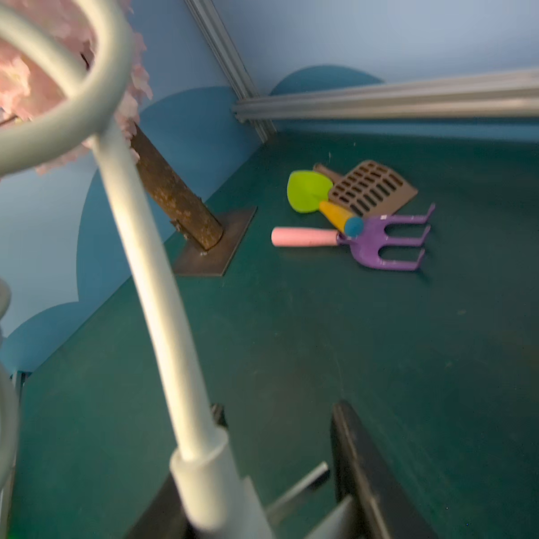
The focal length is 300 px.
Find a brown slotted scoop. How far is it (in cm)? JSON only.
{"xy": [372, 189], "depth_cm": 40.7}
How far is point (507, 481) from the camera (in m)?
0.19
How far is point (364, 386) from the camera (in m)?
0.27
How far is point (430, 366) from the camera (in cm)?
25.5
